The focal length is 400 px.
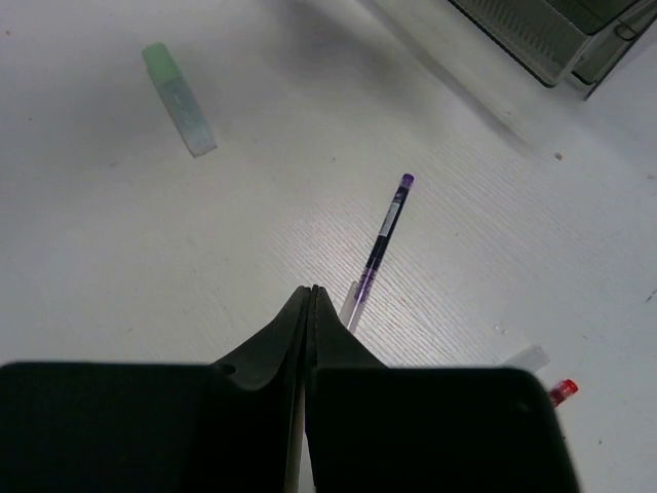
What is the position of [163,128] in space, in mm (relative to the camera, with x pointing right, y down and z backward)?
(-146, -109, -353)

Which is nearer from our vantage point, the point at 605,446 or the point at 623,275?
the point at 605,446

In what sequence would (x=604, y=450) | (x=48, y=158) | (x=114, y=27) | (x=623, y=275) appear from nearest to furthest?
1. (x=604, y=450)
2. (x=623, y=275)
3. (x=48, y=158)
4. (x=114, y=27)

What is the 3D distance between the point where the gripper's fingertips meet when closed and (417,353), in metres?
0.16

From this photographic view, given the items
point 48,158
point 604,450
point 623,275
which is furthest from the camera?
point 48,158

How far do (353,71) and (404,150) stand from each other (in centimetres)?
9.4

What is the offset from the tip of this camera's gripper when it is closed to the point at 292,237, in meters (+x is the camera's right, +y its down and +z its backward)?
(-0.023, -0.028, -0.168)

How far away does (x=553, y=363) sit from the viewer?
281 millimetres

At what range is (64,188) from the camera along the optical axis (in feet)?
1.11

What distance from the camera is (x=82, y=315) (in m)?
0.30

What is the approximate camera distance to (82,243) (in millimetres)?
321

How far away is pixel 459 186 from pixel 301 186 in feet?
0.42

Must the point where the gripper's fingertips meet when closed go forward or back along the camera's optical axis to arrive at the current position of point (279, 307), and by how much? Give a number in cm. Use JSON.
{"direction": "forward", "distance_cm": 15.0}

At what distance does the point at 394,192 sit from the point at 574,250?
14.5 centimetres

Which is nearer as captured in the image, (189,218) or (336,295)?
(336,295)

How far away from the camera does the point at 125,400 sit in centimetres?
3.2

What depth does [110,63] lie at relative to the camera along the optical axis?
379mm

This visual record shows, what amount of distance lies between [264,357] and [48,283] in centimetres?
30.7

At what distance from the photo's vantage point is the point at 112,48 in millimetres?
384

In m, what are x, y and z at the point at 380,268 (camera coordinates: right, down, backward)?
(0.039, 0.012, -0.307)

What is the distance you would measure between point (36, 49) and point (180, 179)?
0.21 m

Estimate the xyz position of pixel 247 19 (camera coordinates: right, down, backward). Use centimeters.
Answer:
(-7.9, -22.9, -39.1)

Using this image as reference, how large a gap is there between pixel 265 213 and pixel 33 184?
0.20 m

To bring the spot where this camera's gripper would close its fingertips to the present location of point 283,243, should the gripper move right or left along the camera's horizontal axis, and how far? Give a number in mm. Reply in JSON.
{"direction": "left", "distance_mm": 29}

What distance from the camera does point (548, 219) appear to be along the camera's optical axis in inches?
12.41

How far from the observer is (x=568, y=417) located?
0.884ft

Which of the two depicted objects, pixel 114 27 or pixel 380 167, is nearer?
pixel 380 167
